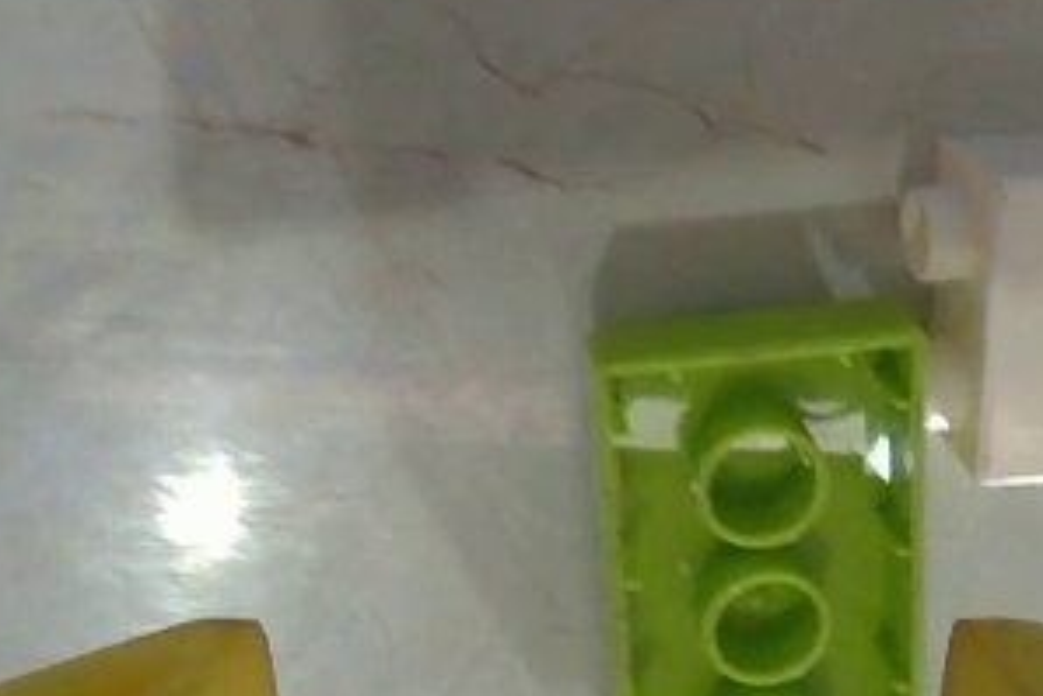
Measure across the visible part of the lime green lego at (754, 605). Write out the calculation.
Actual span ≈ 3.1 cm
Endpoints: (616, 613), (917, 597)
Span in pixels = √((917 - 616)² + (613 - 597)²) = 301 px
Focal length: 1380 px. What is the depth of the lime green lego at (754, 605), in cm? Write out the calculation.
Distance = focal length · actual span / span in pixels = 1380 · 3.1 / 301 = 14.2 cm
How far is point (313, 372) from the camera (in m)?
0.14
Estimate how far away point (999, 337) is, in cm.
12.9
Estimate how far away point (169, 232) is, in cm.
13.4
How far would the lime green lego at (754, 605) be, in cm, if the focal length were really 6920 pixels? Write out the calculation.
Distance = focal length · actual span / span in pixels = 6920 · 3.1 / 301 = 71.3 cm
